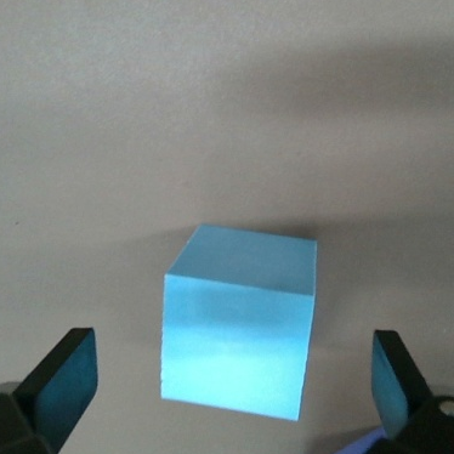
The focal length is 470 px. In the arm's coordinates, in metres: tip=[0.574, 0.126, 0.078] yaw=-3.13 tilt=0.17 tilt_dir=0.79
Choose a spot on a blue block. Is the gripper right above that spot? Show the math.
Blue block: at (237, 338)
Going straight down, the gripper lands at: (243, 331)
Gap right in the picture ≈ -0.003 m
Gap up in the picture ≈ -0.003 m
Picture right, in the arm's axes = (cos(yaw), sin(yaw)) = (cos(-3.13), sin(-3.13)) = (-1.000, -0.012)
Picture up, in the arm's axes = (-sin(yaw), cos(yaw)) = (0.012, -1.000)
Move = gap right · picture right + gap up · picture up = -0.003 · (-1.000, -0.012) + (-0.003) · (0.012, -1.000) = (0.003, 0.003) m
Goal = tip + move = (0.574, 0.126) + (0.003, 0.003) = (0.577, 0.129) m
Distance to move = √(0.003² + 0.003²) = 0.004 m
Lined up (within 0.02 m)? 0.004 < 0.02, so yes
